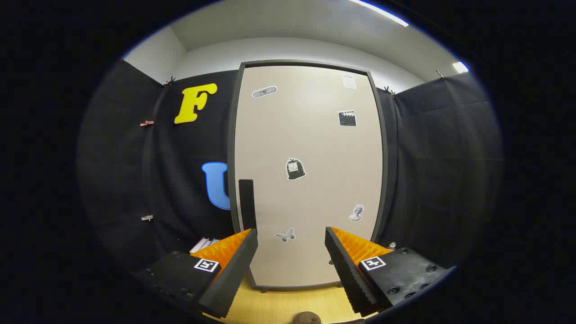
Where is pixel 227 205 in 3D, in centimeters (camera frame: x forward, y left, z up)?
(72.8, 35.3, -23.8)

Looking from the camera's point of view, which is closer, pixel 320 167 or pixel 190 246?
pixel 320 167

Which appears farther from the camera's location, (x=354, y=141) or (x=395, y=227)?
(x=395, y=227)

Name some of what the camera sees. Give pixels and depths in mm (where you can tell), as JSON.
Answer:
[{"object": "light wooden floor", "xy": [288, 304]}, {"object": "dark vertical handle", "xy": [247, 202], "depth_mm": 313}, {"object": "tall beige shoe cabinet", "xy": [310, 175], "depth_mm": 323}]

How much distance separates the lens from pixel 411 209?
0.77 meters

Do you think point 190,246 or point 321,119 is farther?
point 190,246

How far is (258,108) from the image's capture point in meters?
0.32

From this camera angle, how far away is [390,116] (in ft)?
3.02

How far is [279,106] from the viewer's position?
0.32 metres

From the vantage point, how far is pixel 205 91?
73.1 centimetres

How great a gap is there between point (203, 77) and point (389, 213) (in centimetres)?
186.5

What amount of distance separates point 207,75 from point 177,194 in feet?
3.15

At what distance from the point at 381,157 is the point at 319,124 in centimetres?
18.4

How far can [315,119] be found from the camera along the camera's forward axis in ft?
1.05

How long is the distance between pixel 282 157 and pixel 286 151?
0.056ft

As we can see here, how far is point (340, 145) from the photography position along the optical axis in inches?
12.72

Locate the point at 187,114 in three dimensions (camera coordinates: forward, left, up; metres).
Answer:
(0.714, 0.668, 0.392)

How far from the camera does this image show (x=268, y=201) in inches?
12.67
